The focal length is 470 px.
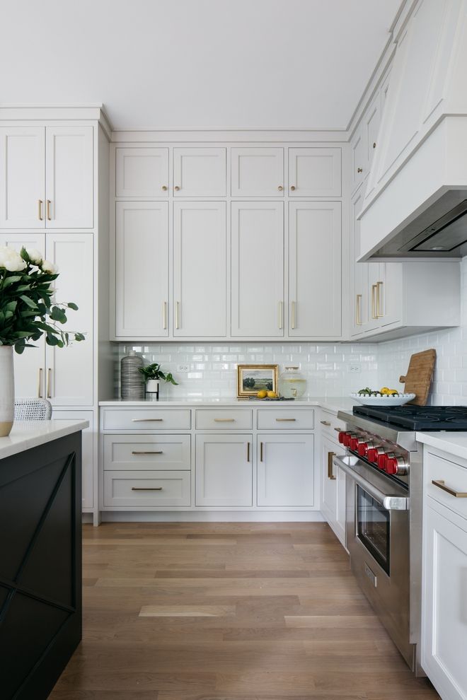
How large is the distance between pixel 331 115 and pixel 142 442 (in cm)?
280

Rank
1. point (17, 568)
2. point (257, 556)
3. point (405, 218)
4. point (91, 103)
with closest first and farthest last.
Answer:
1. point (17, 568)
2. point (405, 218)
3. point (257, 556)
4. point (91, 103)

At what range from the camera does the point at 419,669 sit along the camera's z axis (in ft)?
5.44

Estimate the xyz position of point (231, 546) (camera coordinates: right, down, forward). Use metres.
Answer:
(-0.02, 1.25, 2.98)

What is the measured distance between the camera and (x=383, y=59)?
2.83 metres

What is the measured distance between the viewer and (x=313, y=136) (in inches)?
147

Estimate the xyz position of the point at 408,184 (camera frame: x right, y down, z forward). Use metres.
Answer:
(0.71, -0.67, 1.91)

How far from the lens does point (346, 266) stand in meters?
3.75

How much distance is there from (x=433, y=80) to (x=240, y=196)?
2.13 m

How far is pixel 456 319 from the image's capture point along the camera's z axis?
2.58 m

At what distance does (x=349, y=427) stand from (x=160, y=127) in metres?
2.73

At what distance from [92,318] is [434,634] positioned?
278cm

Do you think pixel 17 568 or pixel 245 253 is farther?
pixel 245 253

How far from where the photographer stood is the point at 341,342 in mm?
3947

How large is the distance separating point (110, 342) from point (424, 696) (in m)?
3.02

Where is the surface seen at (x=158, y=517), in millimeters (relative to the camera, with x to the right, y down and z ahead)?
(-552, 1237, 3486)

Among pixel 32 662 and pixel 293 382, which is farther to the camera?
pixel 293 382

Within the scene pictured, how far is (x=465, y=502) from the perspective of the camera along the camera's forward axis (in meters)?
1.34

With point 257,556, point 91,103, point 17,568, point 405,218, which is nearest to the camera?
point 17,568

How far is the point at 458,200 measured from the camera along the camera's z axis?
1.78 metres

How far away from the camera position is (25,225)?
11.3 feet

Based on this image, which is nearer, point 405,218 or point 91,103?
point 405,218

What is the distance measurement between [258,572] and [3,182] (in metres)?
3.16
